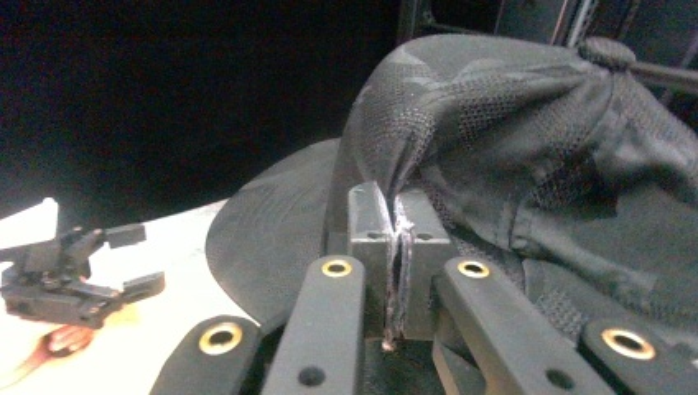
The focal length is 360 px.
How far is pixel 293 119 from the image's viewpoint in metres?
1.27

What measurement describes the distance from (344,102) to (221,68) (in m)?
0.51

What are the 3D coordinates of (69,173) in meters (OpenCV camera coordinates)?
(-0.711, -0.060, 0.907)

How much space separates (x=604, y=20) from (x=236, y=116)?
1108mm

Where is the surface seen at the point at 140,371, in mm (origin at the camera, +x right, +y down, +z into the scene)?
(-217, 182, 371)

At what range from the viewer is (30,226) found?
1.026 ft

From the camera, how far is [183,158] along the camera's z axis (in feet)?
3.57

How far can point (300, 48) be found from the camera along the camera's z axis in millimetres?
1160

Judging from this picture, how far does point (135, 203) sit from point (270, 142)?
1.520 ft

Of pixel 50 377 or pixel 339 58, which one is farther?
pixel 339 58

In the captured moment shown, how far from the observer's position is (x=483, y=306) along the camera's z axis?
61 millimetres

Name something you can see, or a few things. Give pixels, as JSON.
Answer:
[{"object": "black cap", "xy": [527, 155]}]

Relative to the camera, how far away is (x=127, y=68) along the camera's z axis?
872 mm

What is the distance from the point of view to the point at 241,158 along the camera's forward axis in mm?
1217

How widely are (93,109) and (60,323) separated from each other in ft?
2.42

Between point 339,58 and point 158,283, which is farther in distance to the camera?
point 339,58

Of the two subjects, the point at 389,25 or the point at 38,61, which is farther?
the point at 389,25

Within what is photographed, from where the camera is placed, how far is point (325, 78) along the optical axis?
1.28 m
